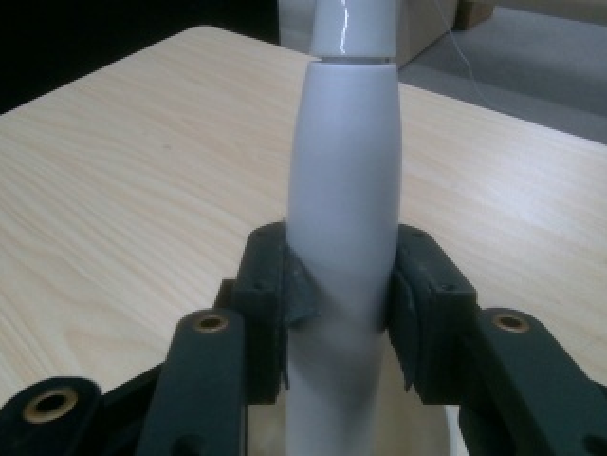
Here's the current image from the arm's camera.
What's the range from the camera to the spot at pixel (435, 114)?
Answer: 365 mm
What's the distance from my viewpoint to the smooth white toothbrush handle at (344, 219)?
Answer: 84 mm
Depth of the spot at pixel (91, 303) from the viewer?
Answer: 246 mm
